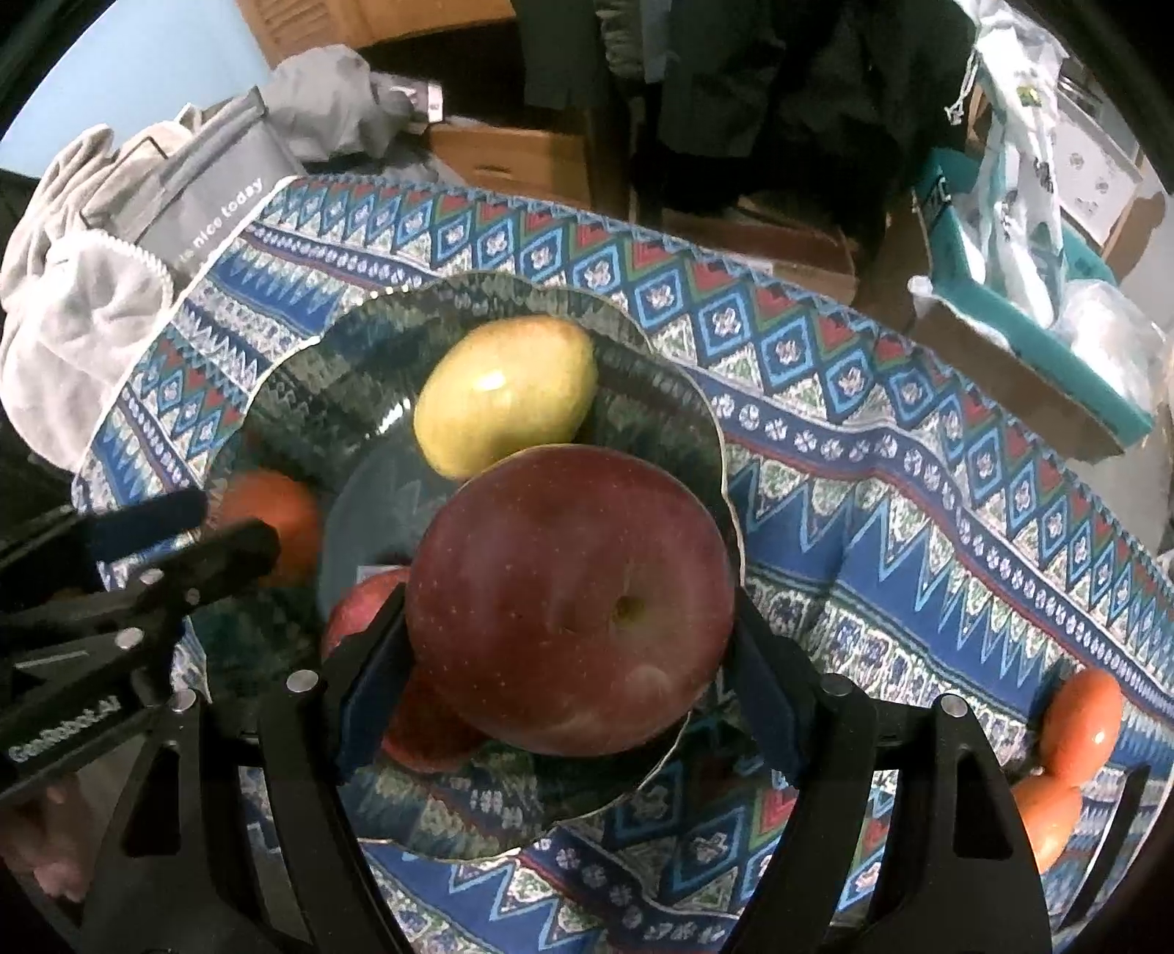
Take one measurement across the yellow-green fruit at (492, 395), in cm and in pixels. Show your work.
Actual span: about 7.6 cm
Edge pixels: (412, 425), (595, 357)
Span in pixels = sqrt((595 - 412)^2 + (425 - 357)^2) = 195 px
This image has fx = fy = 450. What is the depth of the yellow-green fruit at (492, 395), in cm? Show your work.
Distance = focal length * actual span / span in pixels = 450 * 7.6 / 195 = 17.5 cm
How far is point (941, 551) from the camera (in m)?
0.138
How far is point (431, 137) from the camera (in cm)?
62.5
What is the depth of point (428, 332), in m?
0.206
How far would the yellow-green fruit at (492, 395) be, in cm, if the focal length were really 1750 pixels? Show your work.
Distance = focal length * actual span / span in pixels = 1750 * 7.6 / 195 = 68.2 cm
